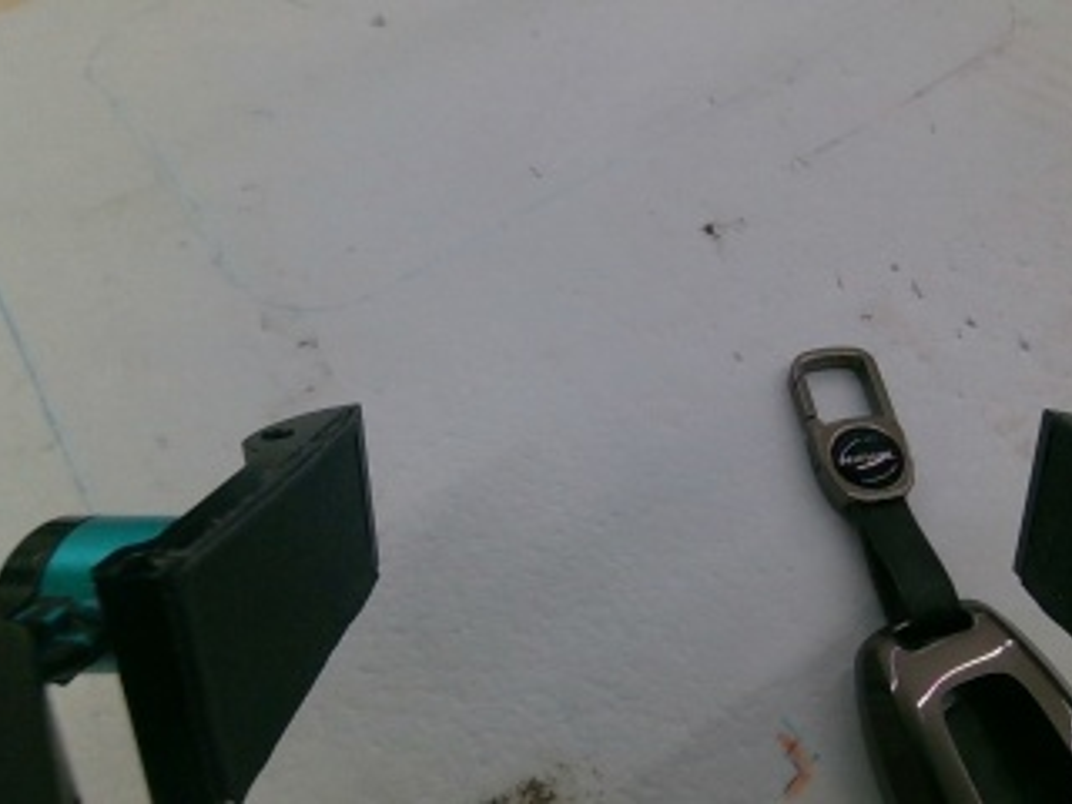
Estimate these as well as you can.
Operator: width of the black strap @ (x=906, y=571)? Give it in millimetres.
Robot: 13 mm
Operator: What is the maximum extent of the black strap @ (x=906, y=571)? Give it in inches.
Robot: 1.1 in
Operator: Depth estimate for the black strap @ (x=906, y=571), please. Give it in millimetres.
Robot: 145 mm
